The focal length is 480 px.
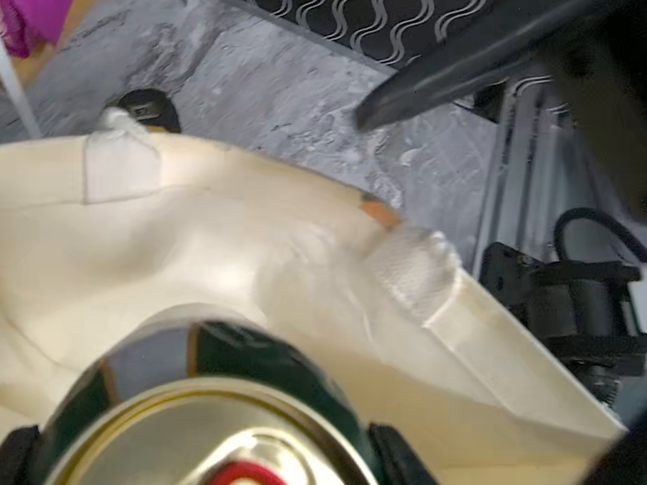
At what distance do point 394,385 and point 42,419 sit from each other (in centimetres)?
17.9

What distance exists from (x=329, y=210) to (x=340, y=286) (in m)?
0.04

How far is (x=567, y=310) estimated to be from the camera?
1.352ft

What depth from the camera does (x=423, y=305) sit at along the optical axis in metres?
0.24

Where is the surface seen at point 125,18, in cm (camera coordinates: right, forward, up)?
(-24.1, 52.6, 25.8)

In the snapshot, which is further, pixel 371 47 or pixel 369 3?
pixel 371 47

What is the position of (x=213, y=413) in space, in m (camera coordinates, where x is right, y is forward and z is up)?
(-0.016, 0.069, -0.023)

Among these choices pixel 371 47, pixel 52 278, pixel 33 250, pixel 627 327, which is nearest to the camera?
pixel 33 250

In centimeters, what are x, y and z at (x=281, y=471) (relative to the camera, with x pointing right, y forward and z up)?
(-0.7, 7.2, -3.0)

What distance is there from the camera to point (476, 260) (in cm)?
56.6

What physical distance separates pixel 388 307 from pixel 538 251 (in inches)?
15.40

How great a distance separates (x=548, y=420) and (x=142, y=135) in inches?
8.05

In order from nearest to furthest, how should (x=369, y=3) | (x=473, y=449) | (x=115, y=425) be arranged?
1. (x=115, y=425)
2. (x=473, y=449)
3. (x=369, y=3)

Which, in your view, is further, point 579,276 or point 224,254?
point 579,276

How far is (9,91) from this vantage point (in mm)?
286

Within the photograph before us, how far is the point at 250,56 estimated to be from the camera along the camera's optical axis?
56.4 cm

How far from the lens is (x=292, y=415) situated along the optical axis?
0.07 metres

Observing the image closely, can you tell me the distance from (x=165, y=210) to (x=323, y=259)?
90 mm

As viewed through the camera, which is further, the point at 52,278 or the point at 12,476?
the point at 52,278

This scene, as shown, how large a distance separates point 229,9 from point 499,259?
1.371 ft

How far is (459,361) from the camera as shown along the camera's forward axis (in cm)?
24.1

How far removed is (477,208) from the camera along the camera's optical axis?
59.1 cm

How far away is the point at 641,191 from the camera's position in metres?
0.14
